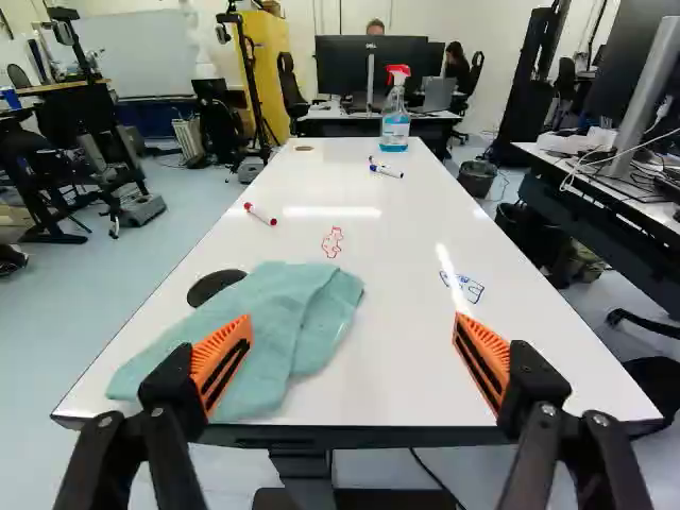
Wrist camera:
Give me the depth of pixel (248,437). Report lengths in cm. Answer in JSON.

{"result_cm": 23.6}

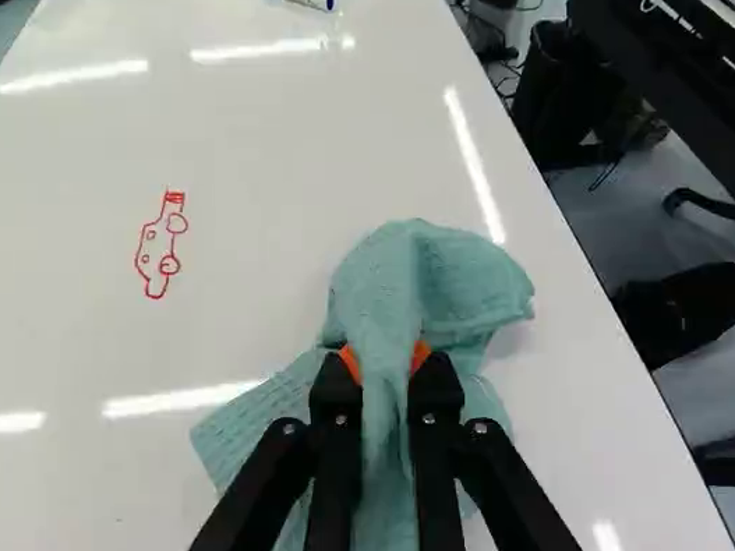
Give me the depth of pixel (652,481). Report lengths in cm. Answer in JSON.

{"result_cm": 18.6}

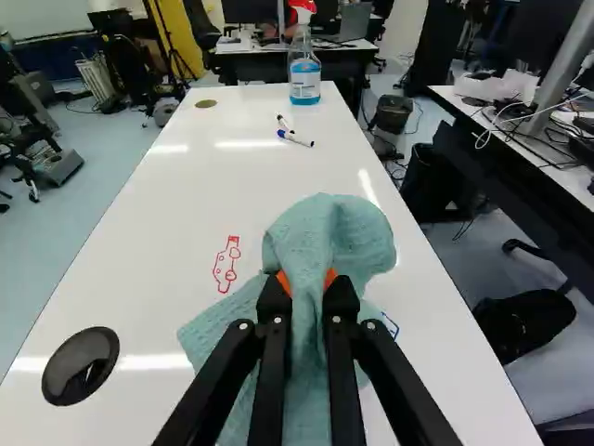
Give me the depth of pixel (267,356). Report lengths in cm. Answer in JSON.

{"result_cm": 10.8}

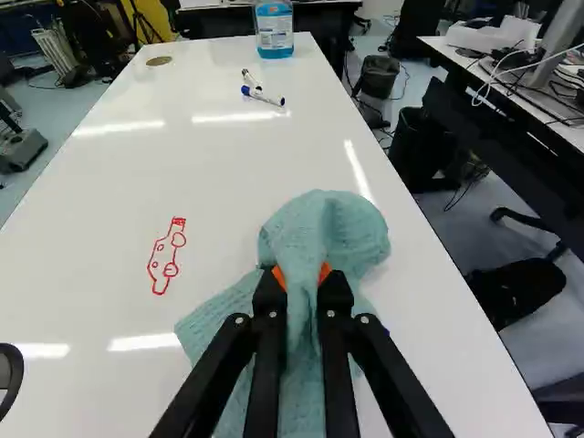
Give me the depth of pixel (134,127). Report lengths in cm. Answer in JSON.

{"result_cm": 43.3}

